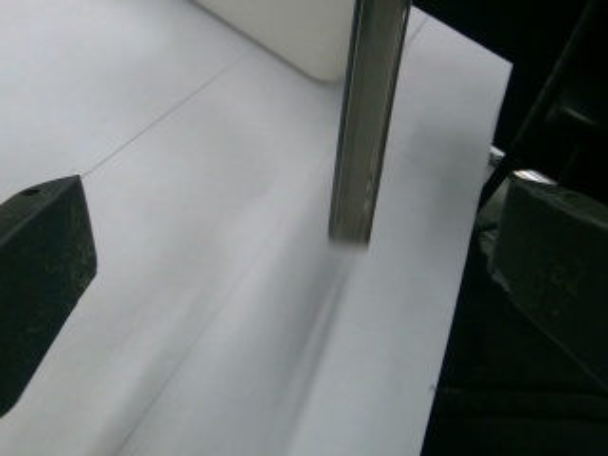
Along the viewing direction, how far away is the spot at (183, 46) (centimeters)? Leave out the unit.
27.8
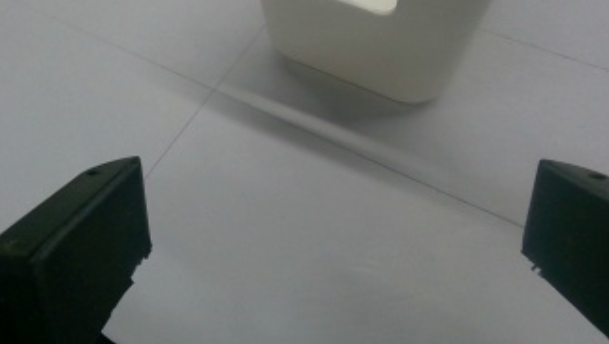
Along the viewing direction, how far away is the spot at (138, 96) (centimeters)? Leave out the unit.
19.6
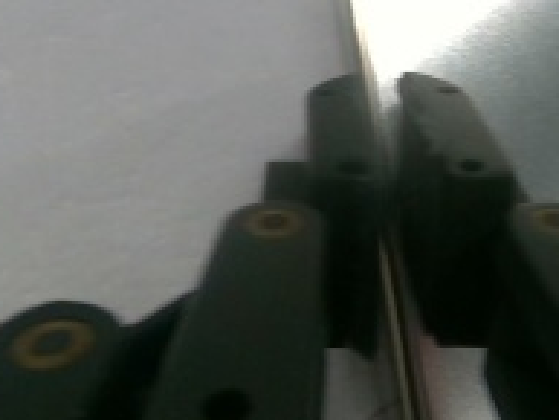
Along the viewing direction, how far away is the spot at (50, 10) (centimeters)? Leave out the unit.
10.8
